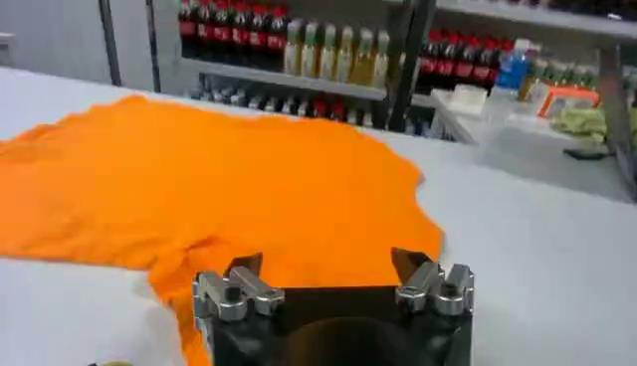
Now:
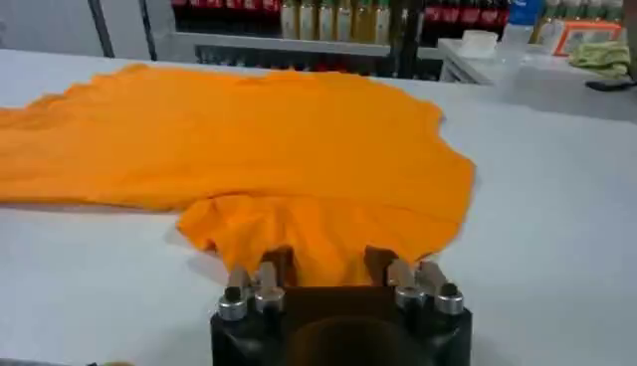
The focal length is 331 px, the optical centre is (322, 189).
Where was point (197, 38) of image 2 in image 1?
[202, 66]
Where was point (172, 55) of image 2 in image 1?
[176, 82]
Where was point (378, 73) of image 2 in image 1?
[374, 114]
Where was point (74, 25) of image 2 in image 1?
[84, 43]
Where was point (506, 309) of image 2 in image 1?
out of view
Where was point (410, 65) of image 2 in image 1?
[404, 110]
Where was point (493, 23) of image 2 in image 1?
[484, 79]
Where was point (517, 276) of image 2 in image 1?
out of view
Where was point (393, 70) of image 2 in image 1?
[388, 113]
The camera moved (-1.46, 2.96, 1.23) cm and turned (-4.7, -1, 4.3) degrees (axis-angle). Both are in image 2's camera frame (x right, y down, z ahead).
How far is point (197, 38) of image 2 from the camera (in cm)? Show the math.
In image 1: (202, 66)
Lens distortion: small
With the camera's turn undone = (202, 66) rotated by (4.7, 1, -4.3) degrees = (194, 45)
Disparity in y = 45 − 38 = 7 px, too small to triangulate
Depth ≈ 132.9 cm
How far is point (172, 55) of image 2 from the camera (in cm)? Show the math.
In image 1: (176, 82)
Lens distortion: small
With the camera's turn undone = (176, 82) rotated by (4.7, 1, -4.3) degrees = (170, 64)
Disparity in y = 64 − 55 = 9 px, too small to triangulate
Depth ≈ 138.6 cm
